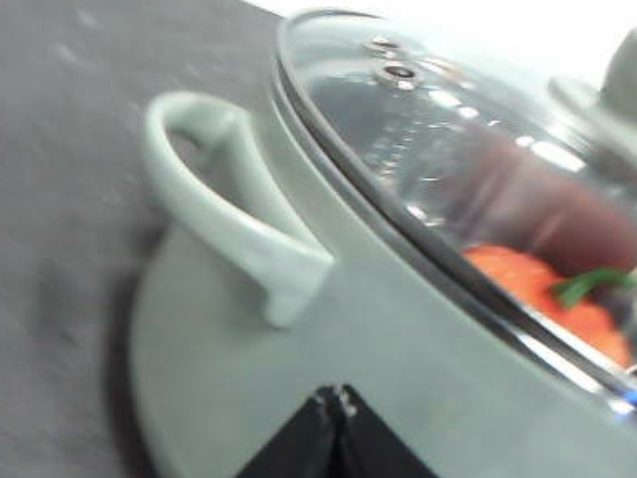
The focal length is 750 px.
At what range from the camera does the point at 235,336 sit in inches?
8.25

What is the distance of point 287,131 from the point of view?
20.4 cm

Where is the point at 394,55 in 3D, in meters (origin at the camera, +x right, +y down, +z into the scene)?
(0.032, -0.076, 0.313)

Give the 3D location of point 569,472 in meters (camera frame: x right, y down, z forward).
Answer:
(0.057, 0.053, 0.167)

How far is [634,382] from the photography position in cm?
16.5

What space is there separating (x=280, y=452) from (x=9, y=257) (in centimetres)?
24.6

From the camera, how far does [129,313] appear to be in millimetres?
320

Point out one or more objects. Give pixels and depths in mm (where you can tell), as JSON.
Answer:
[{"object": "lid", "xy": [507, 209]}, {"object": "orange pumpkin", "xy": [548, 295], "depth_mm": 289}, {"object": "steamer", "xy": [341, 358], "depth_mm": 184}]

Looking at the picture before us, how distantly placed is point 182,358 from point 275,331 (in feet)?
0.164

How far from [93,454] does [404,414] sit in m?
0.129

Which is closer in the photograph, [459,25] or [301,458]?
[301,458]

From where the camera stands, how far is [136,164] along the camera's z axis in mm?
420

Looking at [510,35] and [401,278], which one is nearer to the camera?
[401,278]

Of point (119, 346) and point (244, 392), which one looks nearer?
point (244, 392)

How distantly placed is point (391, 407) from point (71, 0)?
481 millimetres

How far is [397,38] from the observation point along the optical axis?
31.9 centimetres

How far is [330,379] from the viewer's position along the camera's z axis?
18.7 centimetres

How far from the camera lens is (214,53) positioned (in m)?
0.613
